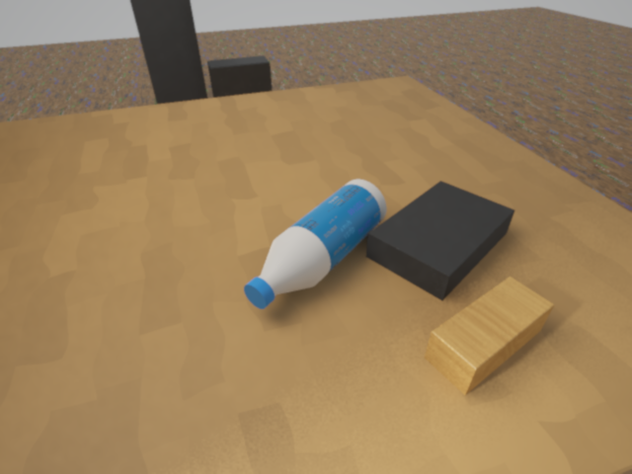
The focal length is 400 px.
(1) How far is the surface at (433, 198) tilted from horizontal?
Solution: 0°.
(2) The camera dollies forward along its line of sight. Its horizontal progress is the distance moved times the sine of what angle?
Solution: 51°.
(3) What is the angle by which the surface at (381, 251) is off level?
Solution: 90°.
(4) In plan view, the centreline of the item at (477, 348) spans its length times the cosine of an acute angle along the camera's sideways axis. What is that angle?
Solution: 36°.
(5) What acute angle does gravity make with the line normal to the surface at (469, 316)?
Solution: 0°.
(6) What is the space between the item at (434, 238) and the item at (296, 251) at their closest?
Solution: 0.7 cm.
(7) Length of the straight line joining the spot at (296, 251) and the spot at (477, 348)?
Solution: 18.9 cm.
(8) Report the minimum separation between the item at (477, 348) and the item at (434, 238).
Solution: 3.7 cm.
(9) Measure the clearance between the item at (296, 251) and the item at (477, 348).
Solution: 12.6 cm.
